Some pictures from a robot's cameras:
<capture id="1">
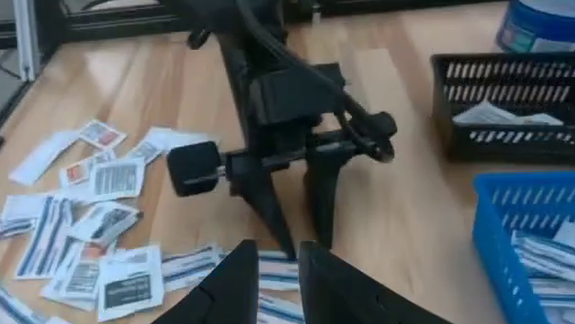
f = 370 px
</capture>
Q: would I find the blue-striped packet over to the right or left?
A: left
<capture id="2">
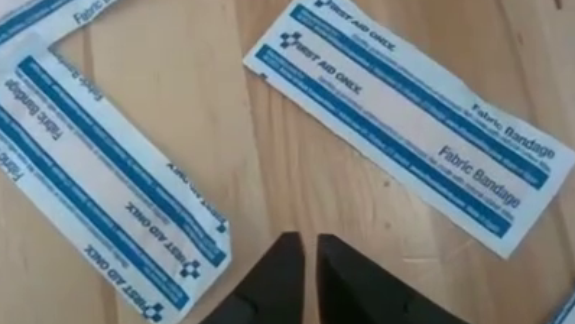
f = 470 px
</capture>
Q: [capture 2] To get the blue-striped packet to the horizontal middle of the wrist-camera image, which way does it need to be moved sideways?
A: left
